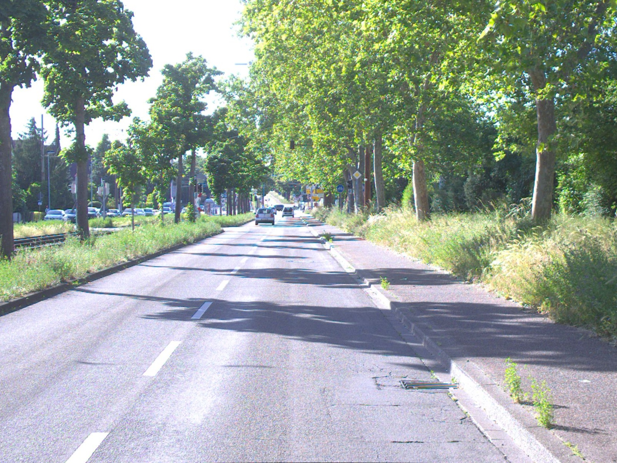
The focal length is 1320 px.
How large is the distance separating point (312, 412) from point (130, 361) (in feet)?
11.7

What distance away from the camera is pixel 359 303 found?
2014 centimetres

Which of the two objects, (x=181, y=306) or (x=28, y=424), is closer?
(x=28, y=424)

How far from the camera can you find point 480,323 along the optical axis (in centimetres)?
1569

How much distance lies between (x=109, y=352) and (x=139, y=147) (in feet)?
106

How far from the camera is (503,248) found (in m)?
22.5

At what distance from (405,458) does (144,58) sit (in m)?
28.5

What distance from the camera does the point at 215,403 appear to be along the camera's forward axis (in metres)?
10.2

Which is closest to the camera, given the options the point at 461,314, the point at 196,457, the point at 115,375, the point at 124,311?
the point at 196,457

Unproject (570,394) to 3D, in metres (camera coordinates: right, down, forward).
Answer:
(1.96, 1.21, 9.90)

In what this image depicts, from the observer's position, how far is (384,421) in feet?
31.1

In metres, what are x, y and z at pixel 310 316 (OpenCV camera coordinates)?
(0.03, 1.15, 17.94)

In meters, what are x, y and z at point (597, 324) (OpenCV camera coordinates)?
(3.19, 1.02, 14.58)

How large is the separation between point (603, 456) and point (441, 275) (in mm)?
17922

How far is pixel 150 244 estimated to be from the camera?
3743 cm

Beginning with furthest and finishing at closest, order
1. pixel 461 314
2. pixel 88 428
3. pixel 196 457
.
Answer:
1. pixel 461 314
2. pixel 88 428
3. pixel 196 457

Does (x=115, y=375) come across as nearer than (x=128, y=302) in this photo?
Yes

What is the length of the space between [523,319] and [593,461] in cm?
861

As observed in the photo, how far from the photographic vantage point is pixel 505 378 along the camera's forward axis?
432 inches

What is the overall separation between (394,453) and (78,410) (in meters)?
2.76

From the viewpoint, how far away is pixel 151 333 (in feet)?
51.2

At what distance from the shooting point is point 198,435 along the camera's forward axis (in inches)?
347
